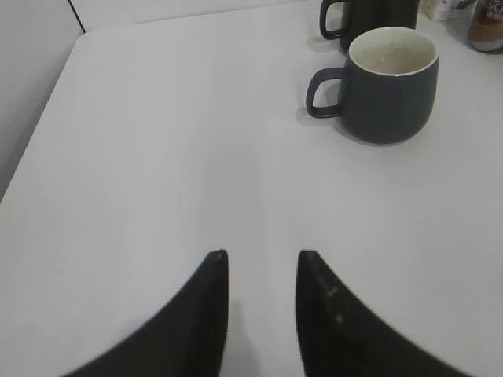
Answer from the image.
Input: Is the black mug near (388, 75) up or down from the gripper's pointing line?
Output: You'd move up.
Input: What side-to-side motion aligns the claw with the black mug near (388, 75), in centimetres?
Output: Estimate: 11.2 cm to the right.
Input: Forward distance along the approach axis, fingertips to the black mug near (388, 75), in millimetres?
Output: 239 mm.
